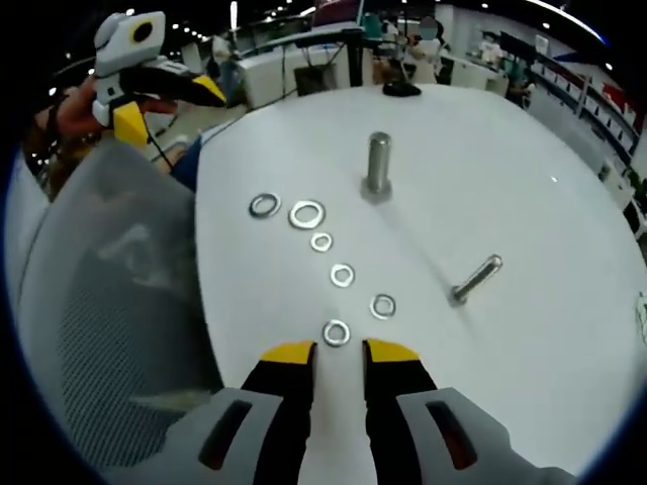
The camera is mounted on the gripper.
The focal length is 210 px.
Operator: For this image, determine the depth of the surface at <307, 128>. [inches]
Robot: 12.1 inches.
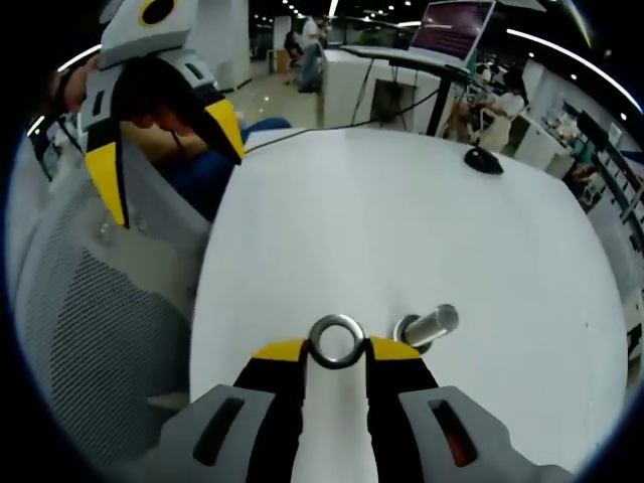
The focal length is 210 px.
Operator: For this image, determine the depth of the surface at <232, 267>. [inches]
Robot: 7.8 inches.
